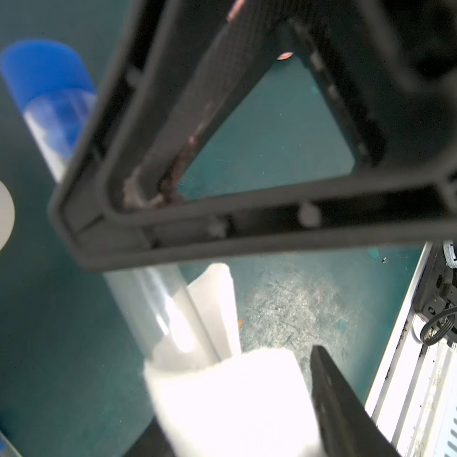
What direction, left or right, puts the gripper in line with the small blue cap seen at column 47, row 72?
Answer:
left
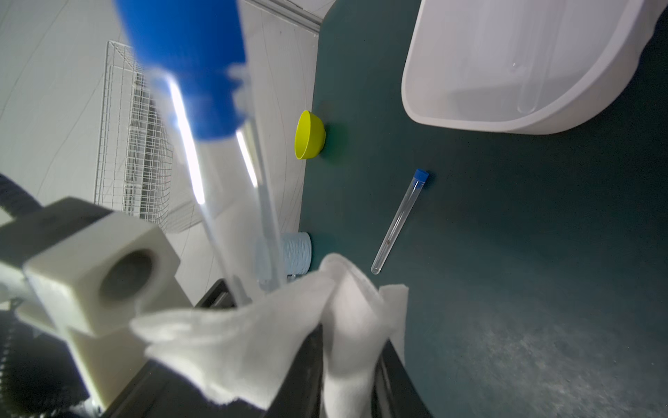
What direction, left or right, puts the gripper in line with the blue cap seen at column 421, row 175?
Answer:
right
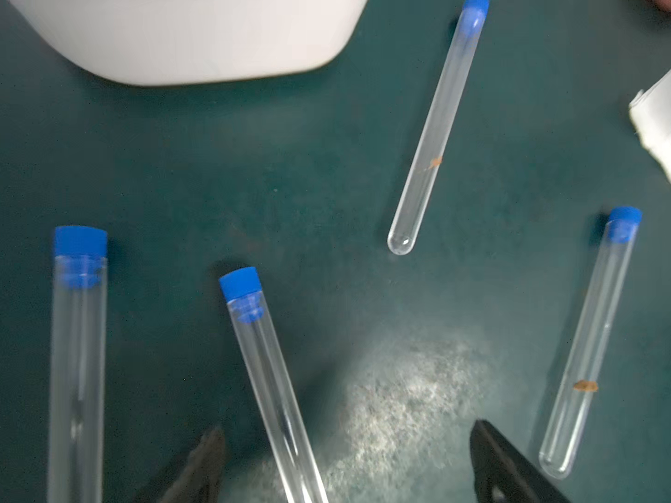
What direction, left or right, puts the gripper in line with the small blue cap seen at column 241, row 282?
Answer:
left
